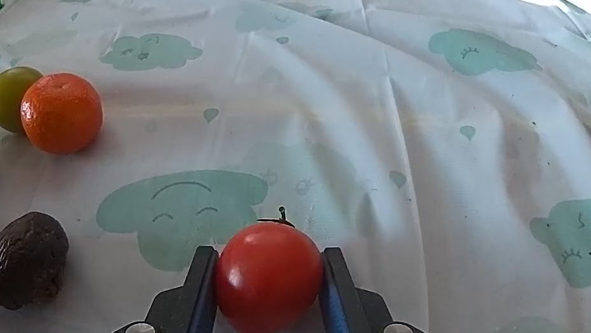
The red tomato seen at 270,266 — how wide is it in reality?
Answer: 32 millimeters
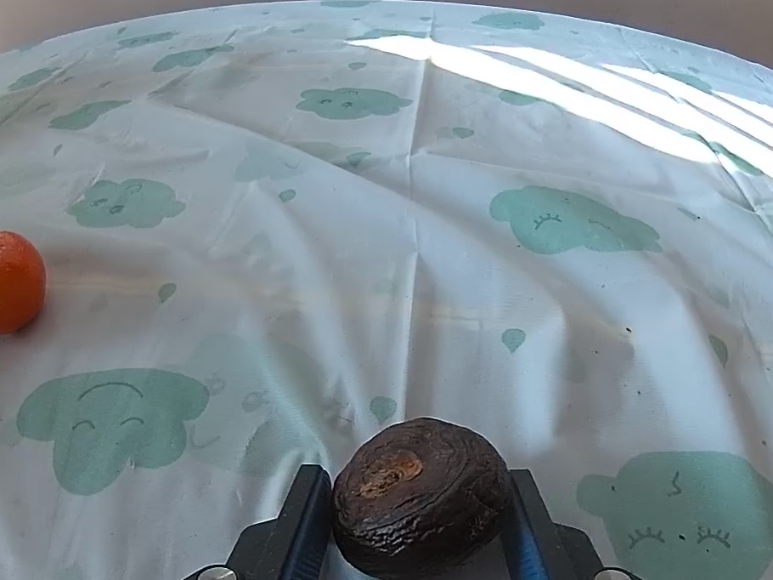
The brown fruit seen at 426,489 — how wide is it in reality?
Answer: 39 millimeters
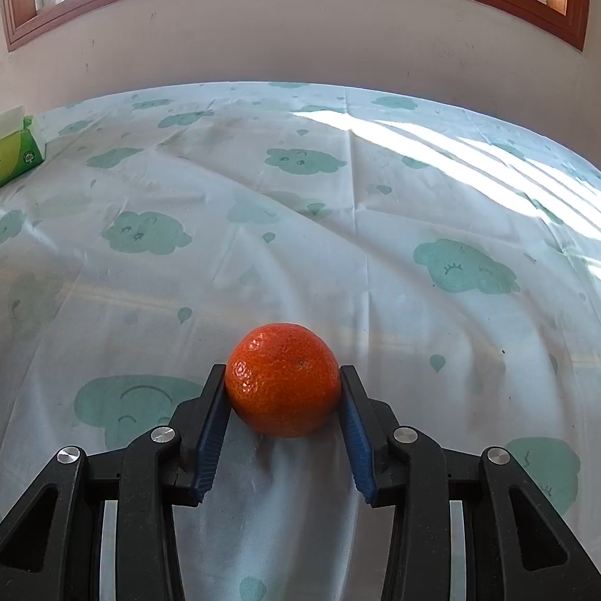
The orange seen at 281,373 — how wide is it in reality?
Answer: 38 millimeters
